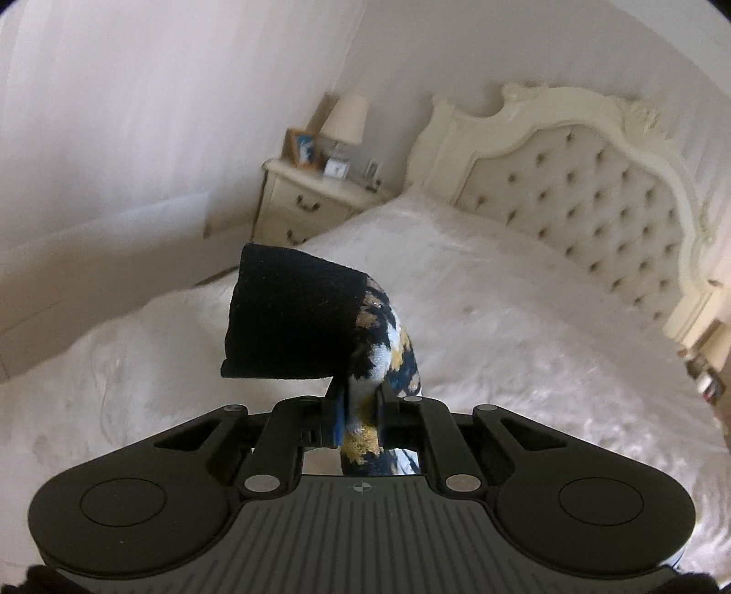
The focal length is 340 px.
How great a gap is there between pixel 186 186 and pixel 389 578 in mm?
1268

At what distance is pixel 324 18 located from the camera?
106.2cm

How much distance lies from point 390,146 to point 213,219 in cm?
87.6

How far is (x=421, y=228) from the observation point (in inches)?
40.73

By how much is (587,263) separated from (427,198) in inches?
31.30

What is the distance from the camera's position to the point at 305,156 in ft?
4.651

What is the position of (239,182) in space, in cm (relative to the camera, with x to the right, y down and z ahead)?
(-51.1, -51.2, 129.6)

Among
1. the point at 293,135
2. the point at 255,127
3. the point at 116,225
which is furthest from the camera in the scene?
the point at 293,135

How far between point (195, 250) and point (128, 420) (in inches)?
45.41

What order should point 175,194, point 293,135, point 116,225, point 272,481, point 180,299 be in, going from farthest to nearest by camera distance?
point 293,135, point 175,194, point 116,225, point 180,299, point 272,481

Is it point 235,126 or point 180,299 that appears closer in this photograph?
point 180,299

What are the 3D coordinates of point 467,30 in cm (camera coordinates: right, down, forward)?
(47.7, -124.2, 110.5)

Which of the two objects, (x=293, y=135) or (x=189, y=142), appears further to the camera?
(x=293, y=135)

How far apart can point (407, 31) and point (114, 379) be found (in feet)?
5.620

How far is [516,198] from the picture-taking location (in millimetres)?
1327

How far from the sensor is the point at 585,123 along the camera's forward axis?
1.072 meters

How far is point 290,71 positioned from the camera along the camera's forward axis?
3.730ft

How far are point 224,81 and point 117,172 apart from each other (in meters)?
0.469

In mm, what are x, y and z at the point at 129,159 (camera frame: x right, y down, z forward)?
(-685, -432, 763)

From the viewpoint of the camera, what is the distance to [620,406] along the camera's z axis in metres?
0.642

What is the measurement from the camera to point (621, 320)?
1039 mm

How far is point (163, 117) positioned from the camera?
30.88 inches

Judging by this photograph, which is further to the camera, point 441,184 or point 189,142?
point 441,184
